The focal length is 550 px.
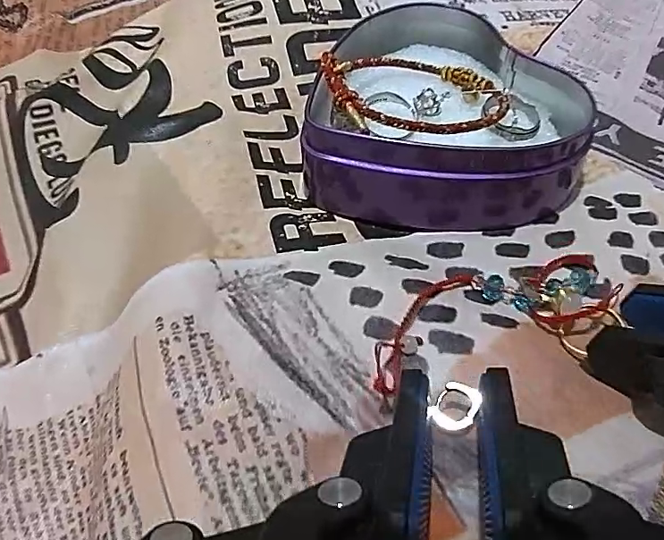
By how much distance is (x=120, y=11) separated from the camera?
16.16 inches

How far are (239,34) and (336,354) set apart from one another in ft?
0.539

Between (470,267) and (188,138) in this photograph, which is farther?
(188,138)

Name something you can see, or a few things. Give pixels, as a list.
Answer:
- small silver ring (455, 407)

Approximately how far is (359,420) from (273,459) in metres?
0.024

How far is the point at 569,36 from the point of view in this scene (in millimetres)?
252

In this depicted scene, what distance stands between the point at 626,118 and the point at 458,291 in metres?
0.128

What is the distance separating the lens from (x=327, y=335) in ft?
0.484

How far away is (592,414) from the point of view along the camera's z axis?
0.125 metres

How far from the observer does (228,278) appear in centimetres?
15.8

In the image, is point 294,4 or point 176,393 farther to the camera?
point 294,4

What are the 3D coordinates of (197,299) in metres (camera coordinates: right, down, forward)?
(-0.038, 0.008, 0.151)

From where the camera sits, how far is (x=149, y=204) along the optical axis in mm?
180

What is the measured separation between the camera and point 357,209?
178 millimetres

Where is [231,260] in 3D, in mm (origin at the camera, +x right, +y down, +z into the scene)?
(-30, -3, 162)

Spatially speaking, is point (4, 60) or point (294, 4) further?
point (4, 60)

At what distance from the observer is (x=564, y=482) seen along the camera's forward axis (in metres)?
0.076
